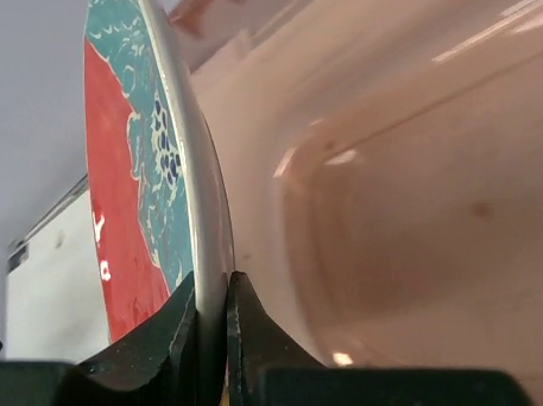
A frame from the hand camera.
**The bin wall near [428, 177] is how far from the camera? Answer in a sentence.**
It's about 34.5 centimeters away.

**Between the plate near [125, 177] and the surface at [354, 153], which is further from where the shot was taken? Answer in a sentence.**
The surface at [354, 153] sits farther back.

**the depth at the surface at [267, 232]? Tell me briefly.**
44.5 centimeters or so.

**How far away does the surface at [446, 32] sit from the point where this was shot? Tell me briefly.**
Looks like 35.9 centimeters.

**Which lies at a shorter distance from the camera: the surface at [178, 120] or the surface at [152, 264]? Answer in a sentence.**
That would be the surface at [178, 120].

**How far off is the surface at [368, 175] from whoever took this picture? Tell me briefly.**
Estimated at 38.0 centimeters.

**What's the distance between the bin wall near [428, 177] and the surface at [446, 32]? Tell me briefly.**
Around 10.9 centimeters.

